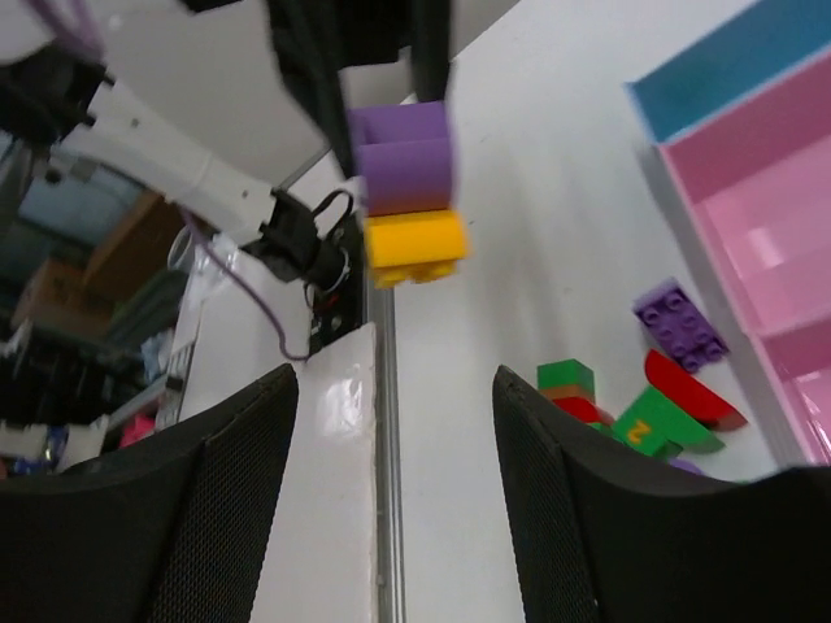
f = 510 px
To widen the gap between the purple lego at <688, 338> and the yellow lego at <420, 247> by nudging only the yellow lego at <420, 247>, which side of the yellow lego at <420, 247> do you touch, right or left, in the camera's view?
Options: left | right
right
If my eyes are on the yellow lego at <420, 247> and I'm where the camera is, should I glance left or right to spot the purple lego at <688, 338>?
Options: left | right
right
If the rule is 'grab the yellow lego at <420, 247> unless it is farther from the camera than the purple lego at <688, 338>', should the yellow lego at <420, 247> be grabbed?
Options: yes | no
yes
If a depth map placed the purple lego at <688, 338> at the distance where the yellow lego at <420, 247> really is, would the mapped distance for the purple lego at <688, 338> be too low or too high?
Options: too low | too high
too low
